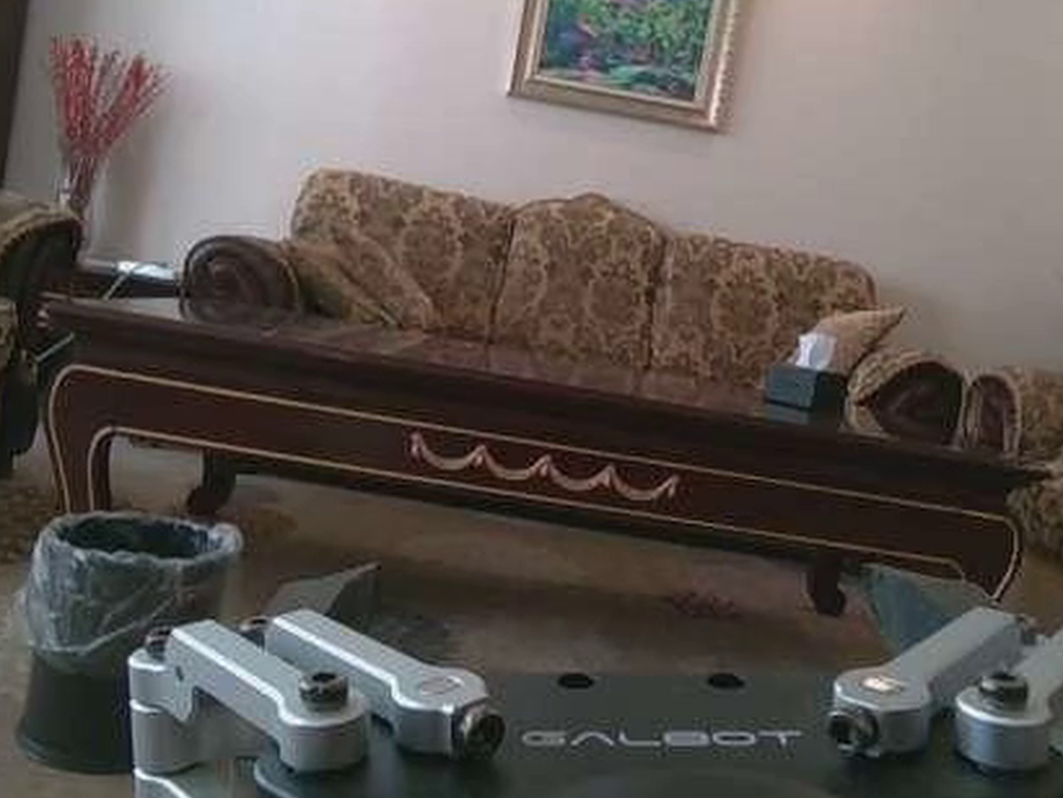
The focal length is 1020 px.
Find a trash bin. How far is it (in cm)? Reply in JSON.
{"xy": [112, 576], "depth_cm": 116.4}
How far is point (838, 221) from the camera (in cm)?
374.5
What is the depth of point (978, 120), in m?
3.741
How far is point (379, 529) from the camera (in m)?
2.482
